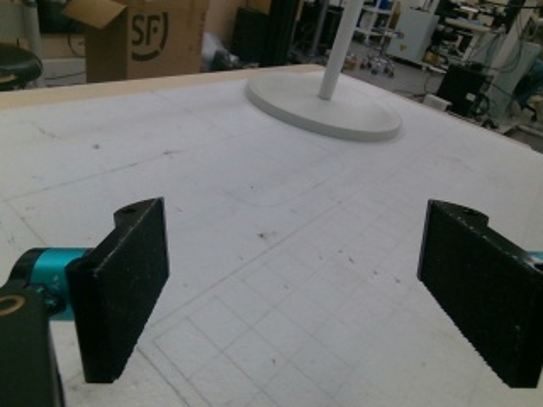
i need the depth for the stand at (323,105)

47.0cm

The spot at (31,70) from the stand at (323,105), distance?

90.4cm

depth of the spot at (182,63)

192.8cm

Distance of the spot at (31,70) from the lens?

96.8cm

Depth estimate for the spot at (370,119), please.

46.9cm

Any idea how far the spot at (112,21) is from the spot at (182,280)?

170.6cm

